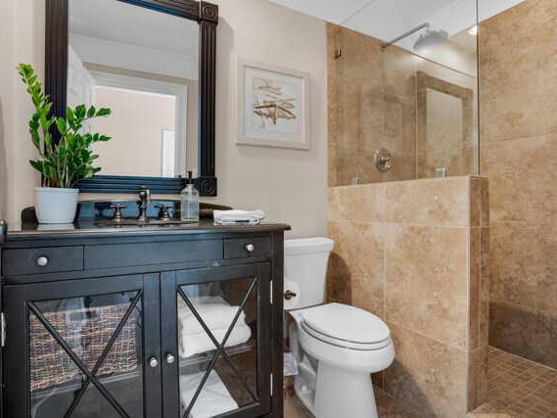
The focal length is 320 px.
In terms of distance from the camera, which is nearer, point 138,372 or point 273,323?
point 138,372

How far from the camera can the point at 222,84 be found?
5.85 ft

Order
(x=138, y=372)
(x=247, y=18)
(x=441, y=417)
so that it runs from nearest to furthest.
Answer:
(x=138, y=372) < (x=441, y=417) < (x=247, y=18)

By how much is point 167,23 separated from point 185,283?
1.35m

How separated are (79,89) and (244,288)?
1.17m

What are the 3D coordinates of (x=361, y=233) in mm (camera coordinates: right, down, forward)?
(494, 145, 1893)

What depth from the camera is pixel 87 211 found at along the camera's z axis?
1430 millimetres

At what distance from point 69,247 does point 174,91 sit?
3.32 ft

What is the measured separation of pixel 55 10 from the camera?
4.53 feet

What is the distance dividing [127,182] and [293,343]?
1227 mm

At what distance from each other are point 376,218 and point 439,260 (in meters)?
0.42

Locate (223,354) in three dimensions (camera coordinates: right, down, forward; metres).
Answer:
(-0.20, 0.53, 1.16)

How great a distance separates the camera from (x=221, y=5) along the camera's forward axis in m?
1.77

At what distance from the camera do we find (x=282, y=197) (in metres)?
1.98

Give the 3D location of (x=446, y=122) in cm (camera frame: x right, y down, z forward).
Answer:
(86, -44, 163)

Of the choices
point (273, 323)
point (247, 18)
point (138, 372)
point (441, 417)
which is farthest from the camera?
point (247, 18)

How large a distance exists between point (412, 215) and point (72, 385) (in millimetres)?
1535

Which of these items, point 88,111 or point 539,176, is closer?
point 88,111

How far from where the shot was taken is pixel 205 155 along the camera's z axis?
171cm

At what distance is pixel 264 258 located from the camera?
1234mm

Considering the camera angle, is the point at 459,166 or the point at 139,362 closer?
the point at 139,362

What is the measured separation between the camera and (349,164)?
2096mm

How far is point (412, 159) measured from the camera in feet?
5.67
